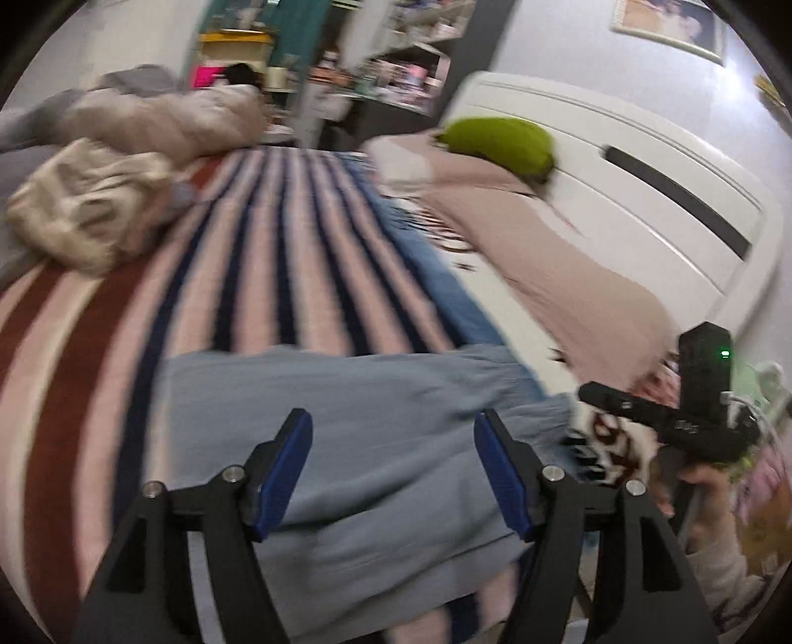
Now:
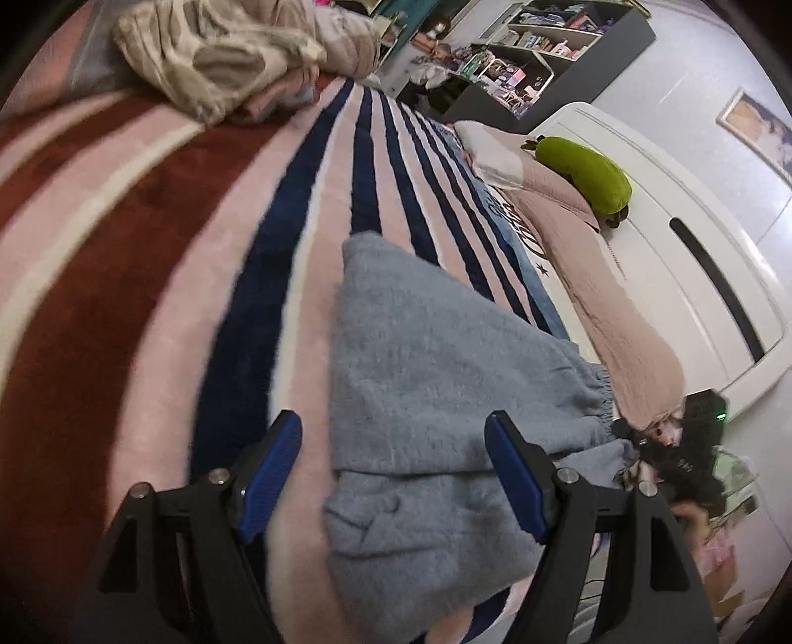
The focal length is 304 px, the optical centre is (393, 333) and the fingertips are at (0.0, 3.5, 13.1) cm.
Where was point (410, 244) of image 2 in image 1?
[271, 322]
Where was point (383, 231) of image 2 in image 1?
[242, 320]
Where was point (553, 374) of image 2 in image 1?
[406, 406]
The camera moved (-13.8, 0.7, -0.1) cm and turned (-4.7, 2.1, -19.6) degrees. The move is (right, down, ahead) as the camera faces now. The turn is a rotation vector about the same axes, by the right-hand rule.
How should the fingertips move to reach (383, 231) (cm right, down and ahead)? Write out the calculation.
Match in image 1: (242, 320)
Lens distortion: too large to triangulate
Depth ≈ 27.2 cm
Right of the camera ≈ -0.9 cm
Down from the camera ≈ -9.6 cm
Offset = (right, down, depth) − fingertips = (-0.9, -9.6, 27.2) − (0.0, 3.5, 13.1) = (-0.9, -13.1, 14.1) cm
Between the fingers? no
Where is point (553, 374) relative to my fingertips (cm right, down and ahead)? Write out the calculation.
Match in image 1: (406, 406)
Lens distortion: too large to triangulate
Depth ≈ 21.6 cm
Right of the camera ≈ 12.7 cm
Down from the camera ≈ 3.2 cm
Offset = (right, down, depth) − fingertips = (12.7, 3.2, 21.6) − (0.0, 3.5, 13.1) = (12.7, -0.3, 8.5) cm
Between the fingers? no
